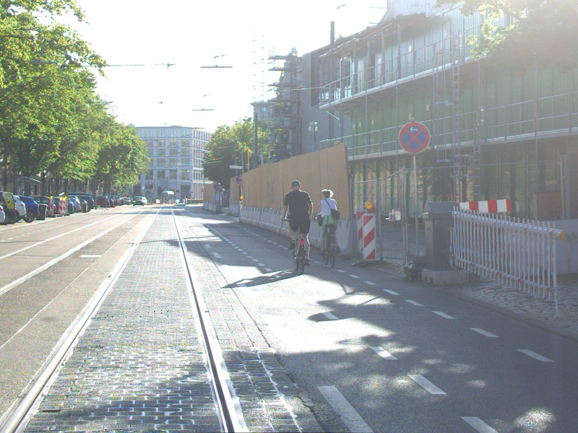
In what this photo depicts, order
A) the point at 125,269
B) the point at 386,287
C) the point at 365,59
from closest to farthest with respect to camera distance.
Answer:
the point at 386,287
the point at 125,269
the point at 365,59

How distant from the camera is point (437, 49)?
166 feet

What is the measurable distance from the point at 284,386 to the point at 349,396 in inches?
31.1

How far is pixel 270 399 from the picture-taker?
9414 millimetres

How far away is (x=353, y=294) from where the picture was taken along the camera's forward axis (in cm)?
1974

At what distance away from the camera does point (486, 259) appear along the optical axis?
19456 millimetres

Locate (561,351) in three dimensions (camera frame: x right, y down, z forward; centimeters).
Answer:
(280, 138, 1277)

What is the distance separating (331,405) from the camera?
920 centimetres

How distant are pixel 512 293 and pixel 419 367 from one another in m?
8.78

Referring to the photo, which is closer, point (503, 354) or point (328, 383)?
point (328, 383)

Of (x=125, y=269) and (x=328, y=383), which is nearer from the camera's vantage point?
(x=328, y=383)

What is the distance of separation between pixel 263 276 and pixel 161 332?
32.0 feet

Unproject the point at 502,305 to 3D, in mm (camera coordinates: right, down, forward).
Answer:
(3087, 1284, 17957)

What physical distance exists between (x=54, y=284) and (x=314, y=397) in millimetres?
11819

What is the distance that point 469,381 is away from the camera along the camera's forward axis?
1057 centimetres

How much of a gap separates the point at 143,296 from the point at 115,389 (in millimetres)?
8602

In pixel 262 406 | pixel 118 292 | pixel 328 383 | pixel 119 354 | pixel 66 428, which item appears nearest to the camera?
pixel 66 428

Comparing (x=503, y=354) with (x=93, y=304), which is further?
(x=93, y=304)

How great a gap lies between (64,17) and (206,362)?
32.8 meters

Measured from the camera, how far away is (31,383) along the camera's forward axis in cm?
996

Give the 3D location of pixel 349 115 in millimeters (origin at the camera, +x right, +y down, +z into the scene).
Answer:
(3192, -5320, 65348)

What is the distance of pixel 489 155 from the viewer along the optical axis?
1601 inches

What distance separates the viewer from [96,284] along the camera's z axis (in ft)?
68.3
